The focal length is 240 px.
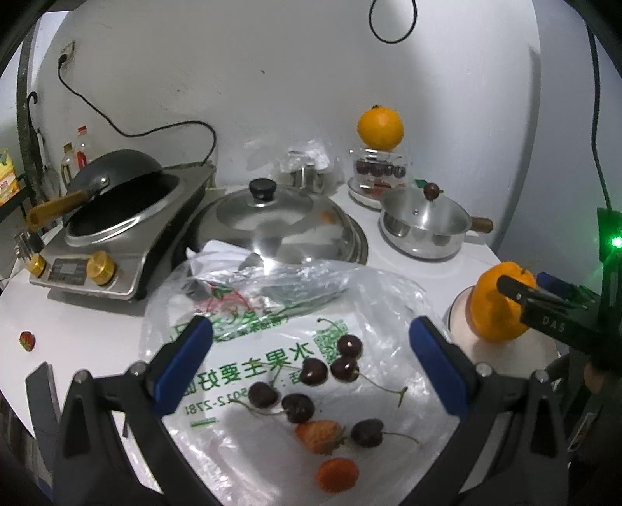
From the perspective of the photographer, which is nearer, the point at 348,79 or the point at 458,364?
the point at 458,364

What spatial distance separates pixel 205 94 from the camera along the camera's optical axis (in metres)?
0.457

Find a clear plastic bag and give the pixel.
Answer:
(272, 311)

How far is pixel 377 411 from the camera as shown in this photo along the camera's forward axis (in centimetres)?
18.0

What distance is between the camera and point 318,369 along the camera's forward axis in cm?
20.0

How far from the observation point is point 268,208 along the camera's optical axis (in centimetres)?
34.0

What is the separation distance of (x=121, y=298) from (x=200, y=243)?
136 mm

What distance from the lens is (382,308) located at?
0.223 m

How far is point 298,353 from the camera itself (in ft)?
0.772

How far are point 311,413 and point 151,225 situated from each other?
31.2 centimetres

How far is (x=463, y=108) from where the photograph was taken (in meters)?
0.473

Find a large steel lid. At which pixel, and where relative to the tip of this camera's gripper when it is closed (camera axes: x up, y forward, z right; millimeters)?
(288, 226), offset (69, 191, -29)

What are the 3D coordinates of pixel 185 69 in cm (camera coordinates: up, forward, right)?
(45.8, 40.7, -31.5)

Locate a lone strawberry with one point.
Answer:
(27,341)

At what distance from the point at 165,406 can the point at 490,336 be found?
29.9 centimetres

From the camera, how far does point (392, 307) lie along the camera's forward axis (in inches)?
8.48

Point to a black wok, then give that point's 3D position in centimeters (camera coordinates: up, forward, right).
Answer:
(124, 169), at (16.9, 35.7, -38.0)

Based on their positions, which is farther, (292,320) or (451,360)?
(292,320)

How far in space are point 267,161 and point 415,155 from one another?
400 millimetres

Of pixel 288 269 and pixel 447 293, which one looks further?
pixel 447 293

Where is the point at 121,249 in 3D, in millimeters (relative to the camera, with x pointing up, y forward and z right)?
(3, 248, -253)
